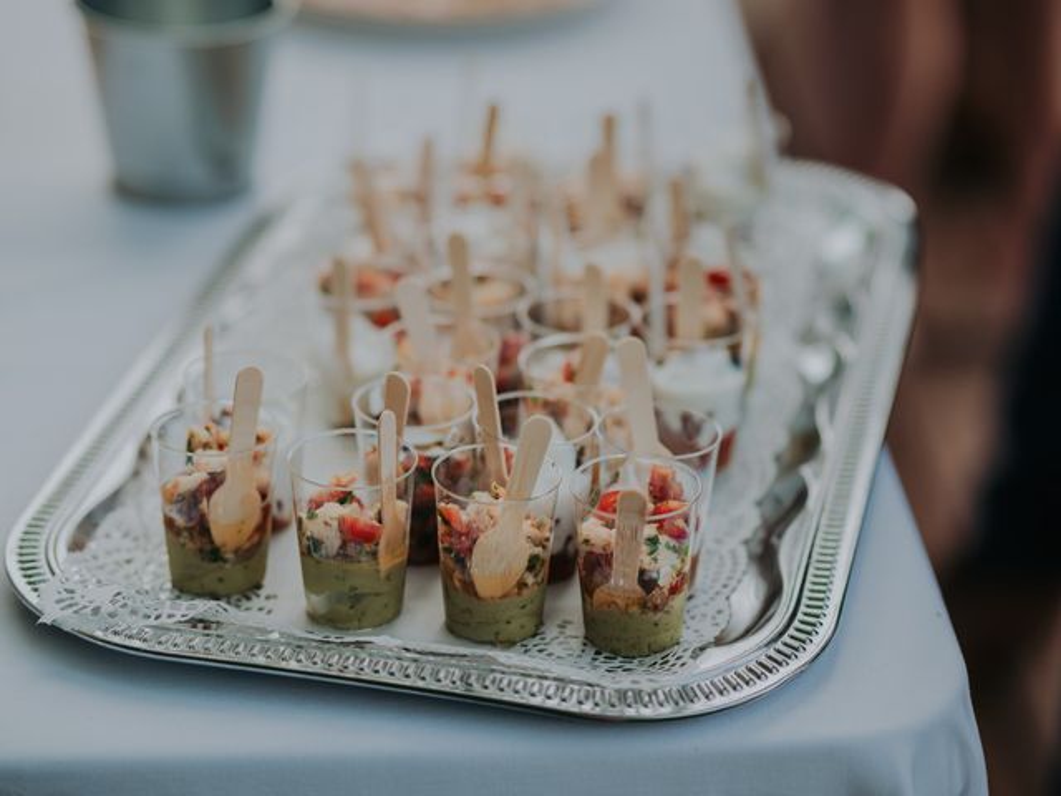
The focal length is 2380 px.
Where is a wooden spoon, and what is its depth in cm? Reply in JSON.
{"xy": [239, 470], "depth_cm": 99.5}
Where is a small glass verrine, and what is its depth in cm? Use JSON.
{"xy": [466, 531], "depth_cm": 97.1}
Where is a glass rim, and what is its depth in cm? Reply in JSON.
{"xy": [493, 503], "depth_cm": 96.8}
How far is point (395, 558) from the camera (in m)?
0.985
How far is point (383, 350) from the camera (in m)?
1.179
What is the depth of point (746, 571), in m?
1.033
